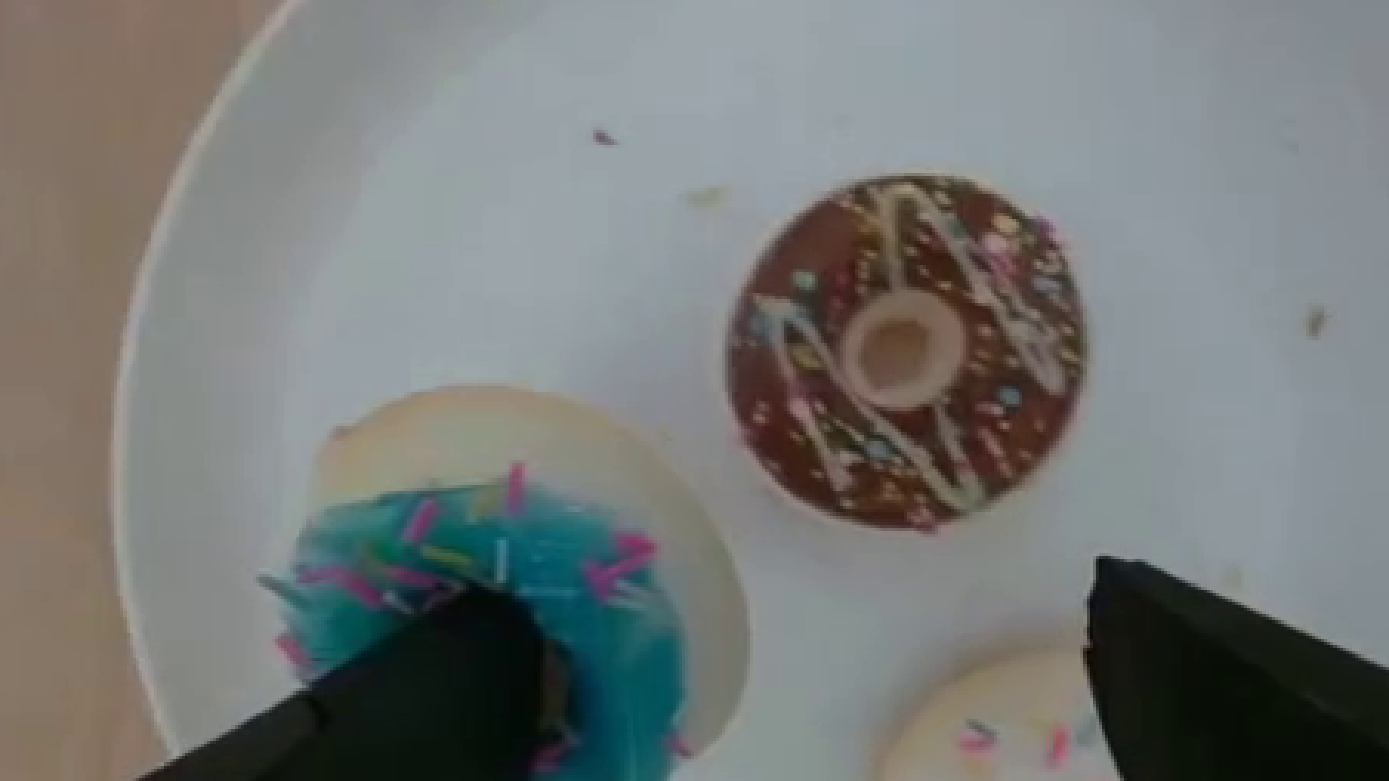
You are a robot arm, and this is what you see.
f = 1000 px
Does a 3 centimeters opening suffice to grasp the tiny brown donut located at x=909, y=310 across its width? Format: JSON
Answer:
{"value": false}
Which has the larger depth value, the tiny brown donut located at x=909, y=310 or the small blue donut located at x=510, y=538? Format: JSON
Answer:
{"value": "tiny brown donut"}
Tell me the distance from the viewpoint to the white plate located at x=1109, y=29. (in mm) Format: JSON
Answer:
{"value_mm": 135}
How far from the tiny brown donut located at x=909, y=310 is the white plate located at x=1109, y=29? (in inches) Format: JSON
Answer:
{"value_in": 1.9}
